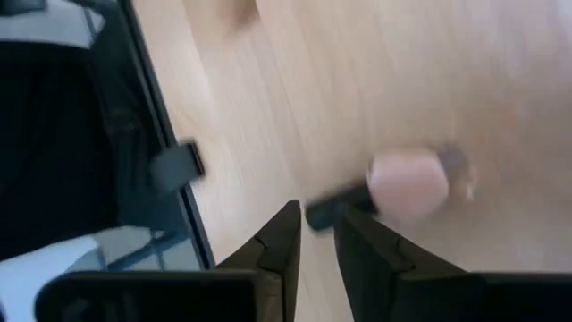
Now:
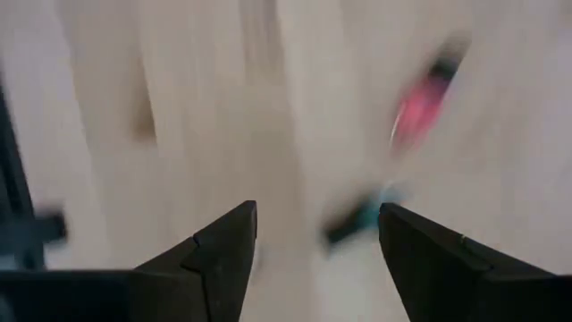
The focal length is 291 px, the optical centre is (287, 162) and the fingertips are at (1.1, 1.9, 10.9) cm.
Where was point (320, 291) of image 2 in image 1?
out of view
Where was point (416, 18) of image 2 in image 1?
out of view
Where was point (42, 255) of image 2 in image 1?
[191, 192]
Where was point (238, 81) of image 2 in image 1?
out of view
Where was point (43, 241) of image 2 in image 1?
[188, 177]
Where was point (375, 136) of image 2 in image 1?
out of view
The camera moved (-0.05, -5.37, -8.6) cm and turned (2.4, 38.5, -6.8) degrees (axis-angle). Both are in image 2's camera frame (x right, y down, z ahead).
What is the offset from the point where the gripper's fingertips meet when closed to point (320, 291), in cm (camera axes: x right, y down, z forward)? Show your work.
Same point in image 1: out of view, so can't triangulate
Estimated depth ~ 20.4 cm
Right of the camera = (x - centre x) * depth / focal length = (320 - 287) * 20.4 / 291 = 2.3 cm
Down from the camera = (y - centre y) * depth / focal length = (291 - 162) * 20.4 / 291 = 9.0 cm
From the fingertips = (right, down, depth) - fingertips = (2.3, 9.0, 20.4) - (1.1, 1.9, 10.9) = (1.2, 7.1, 9.5) cm
Between the fingers? no
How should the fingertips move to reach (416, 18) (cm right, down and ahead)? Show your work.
Same point in image 1: out of view, so can't triangulate
Estimated depth ~ 18.9 cm
Right of the camera ~ 8.5 cm
Down from the camera ~ -9.5 cm
From the fingertips = (right, down, depth) - fingertips = (8.5, -9.5, 18.9) - (1.1, 1.9, 10.9) = (7.4, -11.4, 8.0) cm
Between the fingers? no
